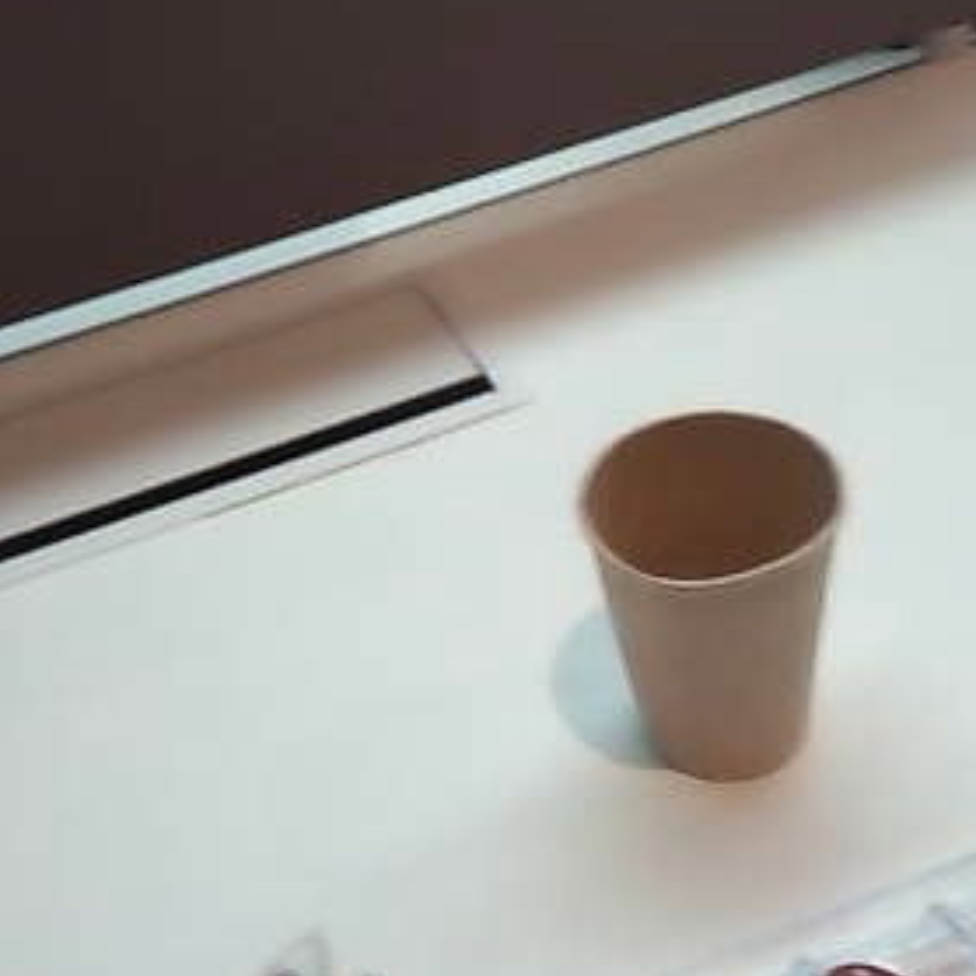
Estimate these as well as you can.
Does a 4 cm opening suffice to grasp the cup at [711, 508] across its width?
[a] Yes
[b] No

b

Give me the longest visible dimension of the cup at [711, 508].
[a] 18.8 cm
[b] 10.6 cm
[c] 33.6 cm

b

